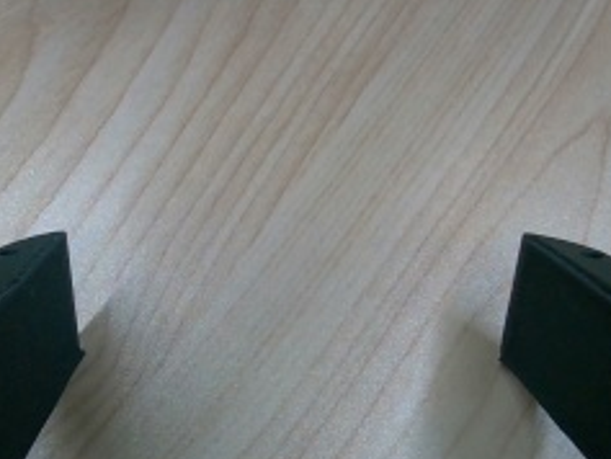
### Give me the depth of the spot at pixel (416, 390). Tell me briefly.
It's about 10.0cm away.

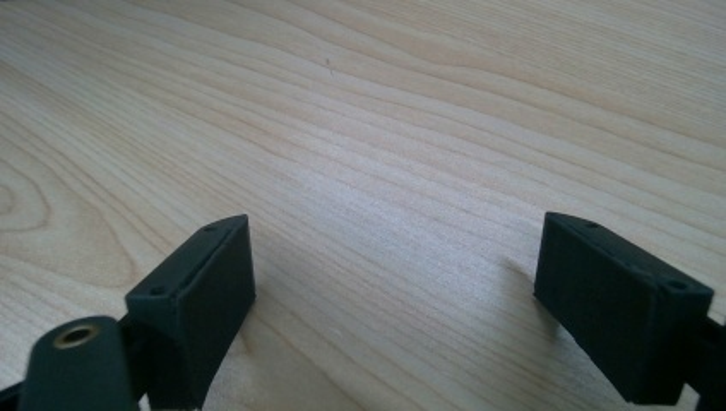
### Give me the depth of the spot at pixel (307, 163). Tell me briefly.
It's about 12.2cm away.

